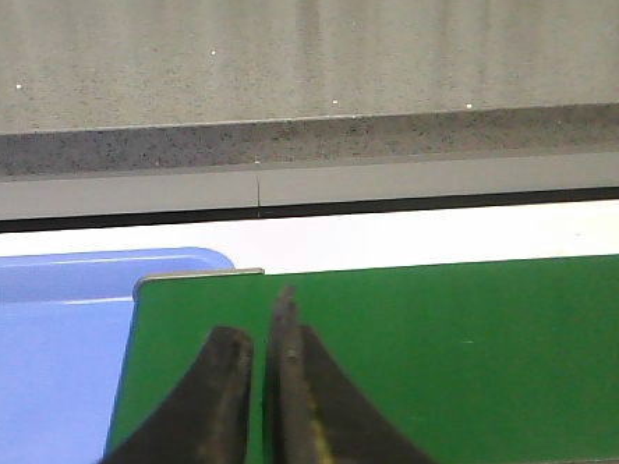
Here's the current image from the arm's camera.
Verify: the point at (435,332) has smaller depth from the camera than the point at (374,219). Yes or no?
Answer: yes
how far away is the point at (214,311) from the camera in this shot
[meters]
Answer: roughly 0.395m
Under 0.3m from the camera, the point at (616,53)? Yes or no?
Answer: no
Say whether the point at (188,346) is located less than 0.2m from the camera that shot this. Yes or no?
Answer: no
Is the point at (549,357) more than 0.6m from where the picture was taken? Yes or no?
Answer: no
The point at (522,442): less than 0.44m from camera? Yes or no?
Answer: yes
